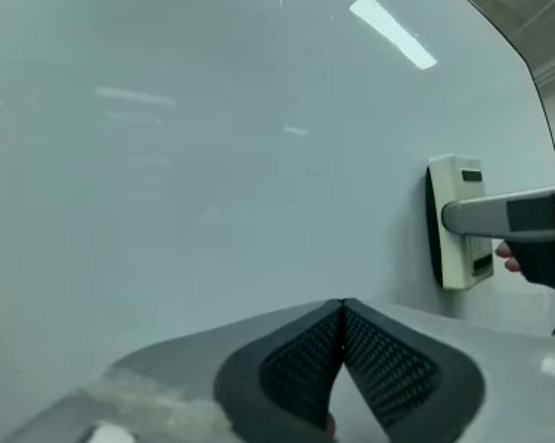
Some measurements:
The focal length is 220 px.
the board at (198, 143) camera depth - 12.4 cm
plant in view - Nope
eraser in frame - Yep
